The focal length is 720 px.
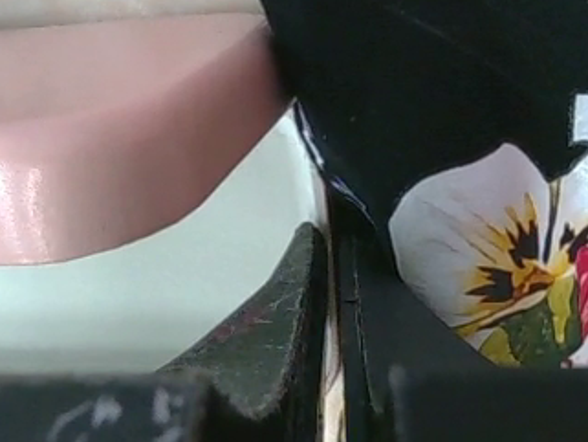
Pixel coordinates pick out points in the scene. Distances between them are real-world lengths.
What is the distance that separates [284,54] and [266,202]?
48mm

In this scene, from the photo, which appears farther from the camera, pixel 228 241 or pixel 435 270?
pixel 228 241

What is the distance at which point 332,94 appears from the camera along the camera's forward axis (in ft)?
0.37

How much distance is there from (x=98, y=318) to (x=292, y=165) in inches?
2.44

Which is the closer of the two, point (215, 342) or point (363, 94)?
point (215, 342)

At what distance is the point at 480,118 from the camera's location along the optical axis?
0.350 feet

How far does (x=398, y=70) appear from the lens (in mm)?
107

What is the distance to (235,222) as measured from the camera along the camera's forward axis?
0.16m

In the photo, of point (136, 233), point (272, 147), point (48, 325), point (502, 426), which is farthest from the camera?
point (48, 325)

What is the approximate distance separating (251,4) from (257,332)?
8.0cm

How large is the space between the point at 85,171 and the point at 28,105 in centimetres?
1.5

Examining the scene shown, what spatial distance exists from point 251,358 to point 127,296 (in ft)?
0.32

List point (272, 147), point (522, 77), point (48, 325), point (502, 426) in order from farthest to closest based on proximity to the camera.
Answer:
1. point (48, 325)
2. point (272, 147)
3. point (522, 77)
4. point (502, 426)

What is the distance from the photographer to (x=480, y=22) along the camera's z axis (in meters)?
0.10

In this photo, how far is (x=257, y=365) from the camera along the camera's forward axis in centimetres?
8.0

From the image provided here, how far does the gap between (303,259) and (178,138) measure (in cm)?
4.3

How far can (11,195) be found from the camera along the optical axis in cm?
7.5

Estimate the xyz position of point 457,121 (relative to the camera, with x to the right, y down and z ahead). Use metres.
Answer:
(0.025, -0.015, 0.107)

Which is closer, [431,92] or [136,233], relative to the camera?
[136,233]

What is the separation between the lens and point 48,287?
0.18 meters

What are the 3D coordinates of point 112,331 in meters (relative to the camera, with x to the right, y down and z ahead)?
(-0.042, 0.025, 0.176)

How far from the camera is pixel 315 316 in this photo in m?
0.10

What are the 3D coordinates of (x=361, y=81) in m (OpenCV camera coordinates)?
(0.010, -0.022, 0.109)
